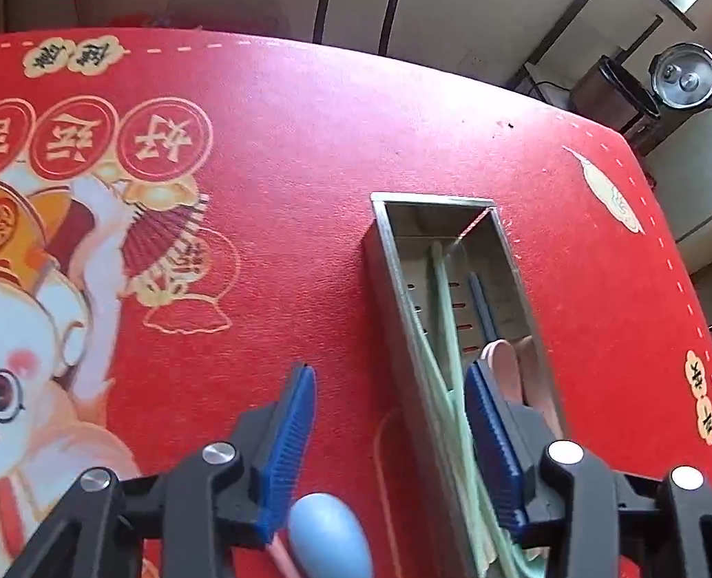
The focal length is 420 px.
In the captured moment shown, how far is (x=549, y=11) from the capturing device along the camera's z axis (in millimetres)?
1007

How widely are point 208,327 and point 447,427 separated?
149 mm

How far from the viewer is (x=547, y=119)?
45.5 centimetres

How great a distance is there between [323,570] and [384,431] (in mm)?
90

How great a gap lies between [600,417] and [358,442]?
209mm

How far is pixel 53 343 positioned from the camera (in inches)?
7.54

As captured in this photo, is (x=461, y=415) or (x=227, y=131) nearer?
(x=461, y=415)

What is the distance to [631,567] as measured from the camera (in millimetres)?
239

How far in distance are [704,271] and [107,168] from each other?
2.384 meters

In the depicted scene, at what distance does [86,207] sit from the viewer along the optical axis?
0.228 metres

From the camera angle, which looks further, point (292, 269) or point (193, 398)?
point (292, 269)

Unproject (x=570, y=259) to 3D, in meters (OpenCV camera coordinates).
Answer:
(0.198, -0.026, 0.357)

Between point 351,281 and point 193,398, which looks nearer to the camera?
point 193,398

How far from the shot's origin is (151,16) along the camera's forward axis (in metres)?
0.852

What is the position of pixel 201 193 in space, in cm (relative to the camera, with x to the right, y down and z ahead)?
(-10.2, -6.2, 26.1)

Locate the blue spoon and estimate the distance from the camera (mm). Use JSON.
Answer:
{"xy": [335, 558], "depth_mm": 181}

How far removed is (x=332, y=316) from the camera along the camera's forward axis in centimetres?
25.8

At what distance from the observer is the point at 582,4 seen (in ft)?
3.165
